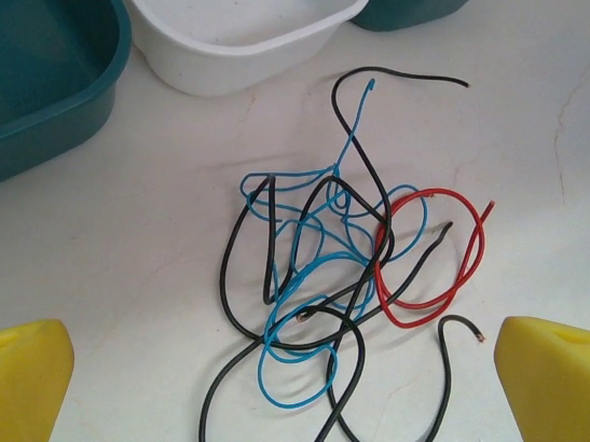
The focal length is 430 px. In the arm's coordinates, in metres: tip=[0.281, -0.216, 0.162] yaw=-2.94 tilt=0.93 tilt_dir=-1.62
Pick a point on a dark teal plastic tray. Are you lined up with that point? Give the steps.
Dark teal plastic tray: pixel (31, 29)
Where the gripper would land if lowered straight down: (195, 363)
Error right in the image ≈ -0.116 m
Error up in the image ≈ 0.189 m
Image right, in the arm's axes = (cos(yaw), sin(yaw)) = (cos(-2.94), sin(-2.94)) = (-0.980, -0.200)
Image up, in the arm's axes = (-sin(yaw), cos(yaw)) = (0.200, -0.980)
Move = error right · image right + error up · image up = -0.116 · (-0.980, -0.200) + 0.189 · (0.200, -0.980) = (0.151, -0.162) m
New position = tip + move = (0.281, -0.216) + (0.151, -0.162) = (0.432, -0.378) m
Distance to move = √(0.151² + (-0.162)²) = 0.221 m
Lined up (within 0.02 m)? 0.221 ≥ 0.02, so no
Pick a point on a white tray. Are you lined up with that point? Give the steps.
White tray: pixel (233, 4)
Where the gripper would land if lowered straight down: (195, 363)
Error right in the image ≈ 0.009 m
Error up in the image ≈ 0.247 m
Image right, in the arm's axes = (cos(yaw), sin(yaw)) = (cos(-2.94), sin(-2.94)) = (-0.980, -0.200)
Image up, in the arm's axes = (-sin(yaw), cos(yaw)) = (0.200, -0.980)
Move = error right · image right + error up · image up = 0.009 · (-0.980, -0.200) + 0.247 · (0.200, -0.980) = (0.041, -0.244) m
New position = tip + move = (0.281, -0.216) + (0.041, -0.244) = (0.322, -0.460) m
Distance to move = √(0.041² + (-0.244)²) = 0.247 m
Lined up (within 0.02 m)? 0.247 ≥ 0.02, so no
